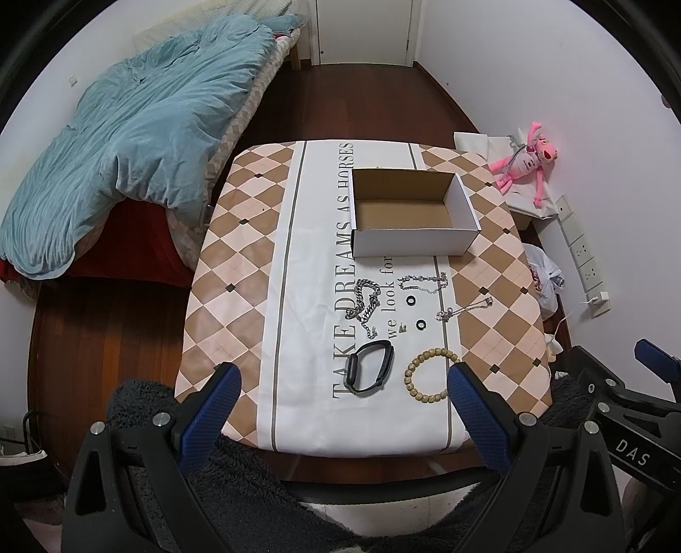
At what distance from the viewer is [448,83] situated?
4.225ft

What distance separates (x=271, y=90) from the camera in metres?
1.488

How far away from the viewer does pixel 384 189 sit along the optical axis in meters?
0.405

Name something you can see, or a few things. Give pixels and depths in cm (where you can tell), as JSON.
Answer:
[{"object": "blue quilt", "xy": [128, 128]}, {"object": "thick silver chain", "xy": [365, 303]}, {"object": "wooden bead bracelet", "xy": [428, 375]}, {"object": "checked cloth", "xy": [238, 272], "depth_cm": 37.3}, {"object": "thin silver chain", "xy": [424, 283]}, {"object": "empty white cardboard box", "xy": [411, 213], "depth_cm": 41.5}]

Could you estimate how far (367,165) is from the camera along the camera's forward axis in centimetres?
46.6

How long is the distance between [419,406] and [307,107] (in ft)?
5.544

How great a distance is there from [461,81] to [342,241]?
1616 mm

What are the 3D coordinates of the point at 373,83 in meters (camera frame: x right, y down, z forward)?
(0.231, -1.554, 1.511)

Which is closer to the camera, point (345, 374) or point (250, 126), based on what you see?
point (345, 374)

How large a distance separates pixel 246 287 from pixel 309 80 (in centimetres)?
202.4

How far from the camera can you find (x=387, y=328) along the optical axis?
13.43 inches

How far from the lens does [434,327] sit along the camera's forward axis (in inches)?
13.42

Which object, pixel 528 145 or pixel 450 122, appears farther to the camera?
pixel 450 122

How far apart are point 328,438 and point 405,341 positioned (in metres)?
0.161

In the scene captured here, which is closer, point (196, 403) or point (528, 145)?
point (196, 403)

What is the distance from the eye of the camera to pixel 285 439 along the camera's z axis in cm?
28.2

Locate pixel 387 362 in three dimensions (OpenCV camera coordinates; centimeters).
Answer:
(5.5, 9.2, 31.5)

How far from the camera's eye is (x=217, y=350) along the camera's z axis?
326mm
